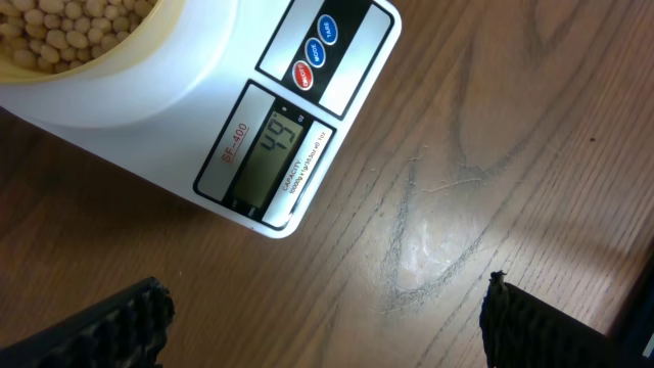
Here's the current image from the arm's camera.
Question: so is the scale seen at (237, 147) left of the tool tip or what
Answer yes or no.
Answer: yes

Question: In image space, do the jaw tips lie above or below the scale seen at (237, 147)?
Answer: below

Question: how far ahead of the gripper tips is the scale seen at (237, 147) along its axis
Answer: 10.1 centimetres

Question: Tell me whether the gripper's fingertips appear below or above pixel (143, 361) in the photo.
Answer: above

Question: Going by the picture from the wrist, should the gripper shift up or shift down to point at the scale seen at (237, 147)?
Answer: up

